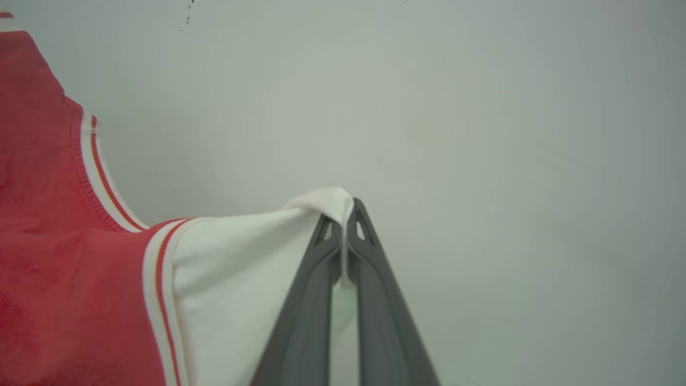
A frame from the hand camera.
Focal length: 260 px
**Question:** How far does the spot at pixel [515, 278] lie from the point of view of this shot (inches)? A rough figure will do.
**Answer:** 16 in.

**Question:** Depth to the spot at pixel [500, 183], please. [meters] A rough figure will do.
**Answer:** 0.38 m.

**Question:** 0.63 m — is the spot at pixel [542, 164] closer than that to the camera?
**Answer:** Yes.

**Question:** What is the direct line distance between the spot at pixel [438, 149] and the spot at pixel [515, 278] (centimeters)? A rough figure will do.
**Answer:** 24 cm.

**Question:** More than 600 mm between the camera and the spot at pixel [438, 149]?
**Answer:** No.

